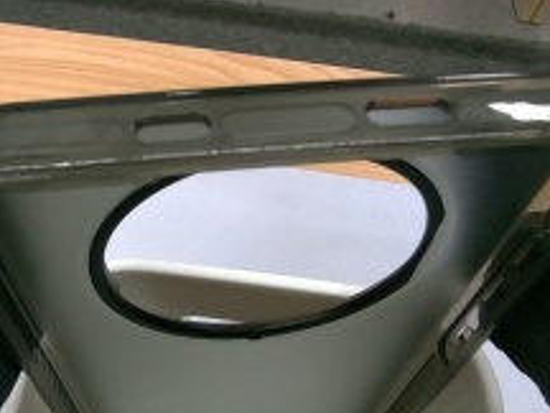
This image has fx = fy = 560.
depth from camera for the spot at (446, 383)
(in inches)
4.0 in
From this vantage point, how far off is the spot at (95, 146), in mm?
53 mm
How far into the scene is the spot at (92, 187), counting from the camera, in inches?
2.1 in
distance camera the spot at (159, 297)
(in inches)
4.8 in
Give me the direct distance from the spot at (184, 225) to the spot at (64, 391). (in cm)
15.3 cm
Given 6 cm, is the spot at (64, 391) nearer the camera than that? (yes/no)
no
